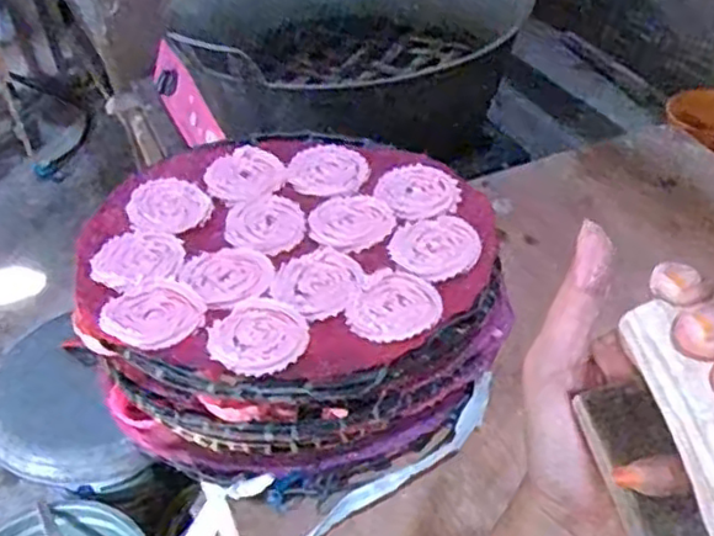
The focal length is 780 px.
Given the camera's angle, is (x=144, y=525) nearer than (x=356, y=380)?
No

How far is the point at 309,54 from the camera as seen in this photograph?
115.3 cm

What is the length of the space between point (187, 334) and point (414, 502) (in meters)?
0.213

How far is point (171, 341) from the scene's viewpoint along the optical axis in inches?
22.34

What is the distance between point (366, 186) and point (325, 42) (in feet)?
1.624

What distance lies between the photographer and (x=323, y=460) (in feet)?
1.956

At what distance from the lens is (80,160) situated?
109.41 inches

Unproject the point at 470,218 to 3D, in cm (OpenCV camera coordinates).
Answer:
(10.2, -4.4, 70.4)

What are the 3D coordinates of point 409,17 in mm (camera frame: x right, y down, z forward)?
(76, -362, 1152)

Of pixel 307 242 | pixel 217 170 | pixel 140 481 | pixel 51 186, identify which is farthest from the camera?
pixel 51 186

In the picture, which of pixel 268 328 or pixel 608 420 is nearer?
pixel 608 420

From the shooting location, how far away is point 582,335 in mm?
302

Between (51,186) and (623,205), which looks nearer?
(623,205)

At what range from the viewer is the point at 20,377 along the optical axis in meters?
1.453

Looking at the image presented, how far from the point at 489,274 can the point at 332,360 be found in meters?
0.164

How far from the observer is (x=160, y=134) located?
1.599 metres

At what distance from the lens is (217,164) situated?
0.750 m

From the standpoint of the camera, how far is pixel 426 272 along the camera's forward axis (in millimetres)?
638

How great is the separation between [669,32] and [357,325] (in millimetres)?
846

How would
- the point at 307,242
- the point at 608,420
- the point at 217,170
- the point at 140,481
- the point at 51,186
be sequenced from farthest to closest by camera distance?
the point at 51,186 → the point at 140,481 → the point at 217,170 → the point at 307,242 → the point at 608,420

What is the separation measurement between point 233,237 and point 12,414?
3.222 ft

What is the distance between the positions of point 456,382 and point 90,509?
1.114 m

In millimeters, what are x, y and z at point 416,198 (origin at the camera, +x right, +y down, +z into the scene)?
(55, -62, 718)
